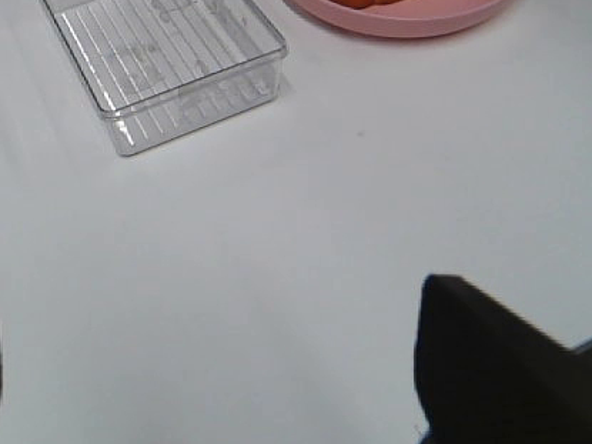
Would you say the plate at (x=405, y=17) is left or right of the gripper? Right
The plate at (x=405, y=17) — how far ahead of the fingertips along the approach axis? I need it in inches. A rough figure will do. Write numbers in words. Sixteen inches
